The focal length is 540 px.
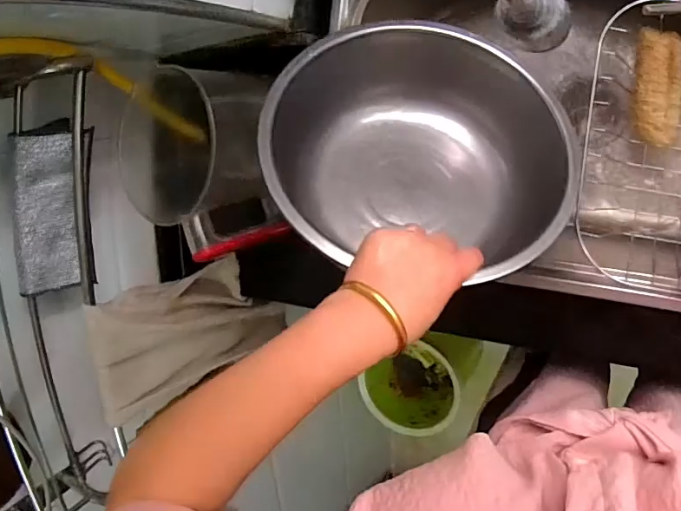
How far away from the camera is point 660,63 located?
0.472 meters

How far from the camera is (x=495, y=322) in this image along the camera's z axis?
0.736 metres

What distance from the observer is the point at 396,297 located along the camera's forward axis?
37.5 cm

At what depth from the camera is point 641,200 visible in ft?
2.009

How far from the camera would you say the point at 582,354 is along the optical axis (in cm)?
66.7

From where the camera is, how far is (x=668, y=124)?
502 millimetres

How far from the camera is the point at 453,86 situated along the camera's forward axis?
21.24 inches

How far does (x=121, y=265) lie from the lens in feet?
2.353
